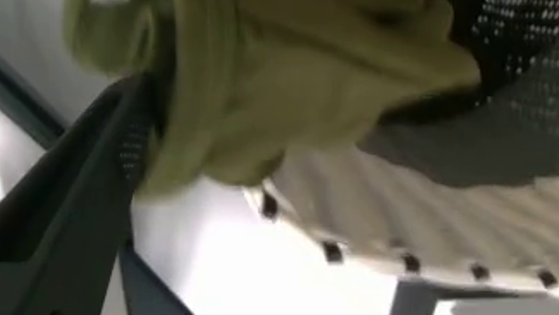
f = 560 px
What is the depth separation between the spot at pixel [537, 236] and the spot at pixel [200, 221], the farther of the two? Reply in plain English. The depth of the spot at pixel [200, 221] exceeds that of the spot at pixel [537, 236] by 363 mm.
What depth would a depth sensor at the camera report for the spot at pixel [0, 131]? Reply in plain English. The estimated depth of the spot at pixel [0, 131] from the camera is 368 mm.
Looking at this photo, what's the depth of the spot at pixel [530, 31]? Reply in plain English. The range from the camera to the spot at pixel [530, 31] is 583 mm.
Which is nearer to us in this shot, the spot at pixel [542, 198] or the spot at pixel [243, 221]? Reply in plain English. Of the spot at pixel [243, 221] and the spot at pixel [542, 198], the one nearer the lens is the spot at pixel [542, 198].
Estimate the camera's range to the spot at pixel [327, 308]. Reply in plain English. The distance between the lens and the spot at pixel [327, 308] is 756 mm.
